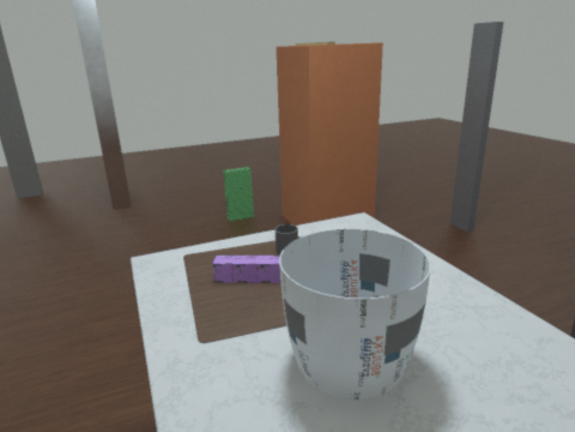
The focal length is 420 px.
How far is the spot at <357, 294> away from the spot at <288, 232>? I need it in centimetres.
36.3
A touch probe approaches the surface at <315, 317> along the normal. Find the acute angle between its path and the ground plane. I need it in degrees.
2
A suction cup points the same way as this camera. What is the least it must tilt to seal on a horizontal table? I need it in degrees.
68
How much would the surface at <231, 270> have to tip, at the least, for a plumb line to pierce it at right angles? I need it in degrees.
90
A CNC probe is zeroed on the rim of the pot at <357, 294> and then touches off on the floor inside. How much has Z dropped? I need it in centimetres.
18.4
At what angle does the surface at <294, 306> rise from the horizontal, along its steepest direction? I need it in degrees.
87
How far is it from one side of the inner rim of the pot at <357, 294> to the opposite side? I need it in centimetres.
22.1
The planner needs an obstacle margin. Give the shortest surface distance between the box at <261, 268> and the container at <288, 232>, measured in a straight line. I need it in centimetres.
9.2
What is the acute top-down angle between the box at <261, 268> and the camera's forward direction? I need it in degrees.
86
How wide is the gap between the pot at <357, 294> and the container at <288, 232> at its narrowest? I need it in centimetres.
28.9
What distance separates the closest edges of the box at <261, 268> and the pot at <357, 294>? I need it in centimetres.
16.0
